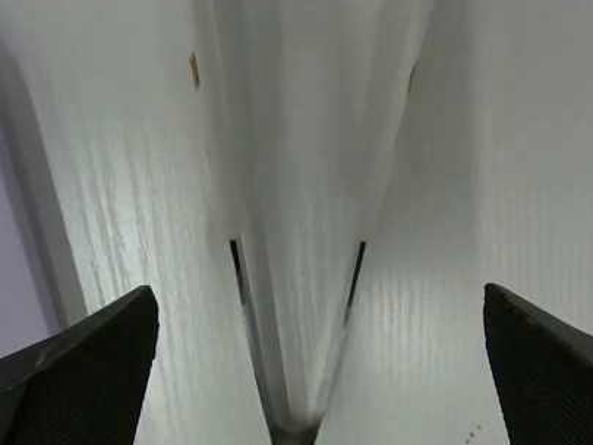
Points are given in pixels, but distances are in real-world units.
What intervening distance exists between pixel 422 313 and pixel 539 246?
0.044 meters

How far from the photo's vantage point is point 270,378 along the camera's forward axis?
19.4 centimetres

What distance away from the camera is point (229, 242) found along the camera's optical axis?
182 mm

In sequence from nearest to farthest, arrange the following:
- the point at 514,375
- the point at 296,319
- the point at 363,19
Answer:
the point at 514,375 → the point at 363,19 → the point at 296,319

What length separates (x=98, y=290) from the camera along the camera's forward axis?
0.612 feet

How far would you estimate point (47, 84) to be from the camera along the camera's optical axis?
0.170 metres

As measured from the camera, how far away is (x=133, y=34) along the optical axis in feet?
0.547

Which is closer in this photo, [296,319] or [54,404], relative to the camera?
[54,404]

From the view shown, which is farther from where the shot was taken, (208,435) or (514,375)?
(208,435)

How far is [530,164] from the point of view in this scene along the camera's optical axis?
17.5 centimetres

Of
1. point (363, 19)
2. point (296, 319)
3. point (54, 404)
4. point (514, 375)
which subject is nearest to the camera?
point (54, 404)

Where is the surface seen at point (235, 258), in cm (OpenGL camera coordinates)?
(-1.9, -1.1, -18.4)

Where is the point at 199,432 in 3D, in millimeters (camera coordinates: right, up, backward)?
(-33, -73, -200)

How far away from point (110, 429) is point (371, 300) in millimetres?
95

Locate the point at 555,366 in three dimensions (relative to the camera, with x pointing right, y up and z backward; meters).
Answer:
(0.046, -0.026, -0.100)

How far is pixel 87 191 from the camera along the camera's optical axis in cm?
17.8

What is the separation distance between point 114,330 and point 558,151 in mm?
138

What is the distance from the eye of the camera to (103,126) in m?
0.173

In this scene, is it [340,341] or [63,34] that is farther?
[340,341]

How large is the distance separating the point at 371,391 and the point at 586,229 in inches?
3.54

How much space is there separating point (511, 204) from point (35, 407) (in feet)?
0.476

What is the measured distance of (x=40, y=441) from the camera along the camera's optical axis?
89mm

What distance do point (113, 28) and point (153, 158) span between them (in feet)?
0.127
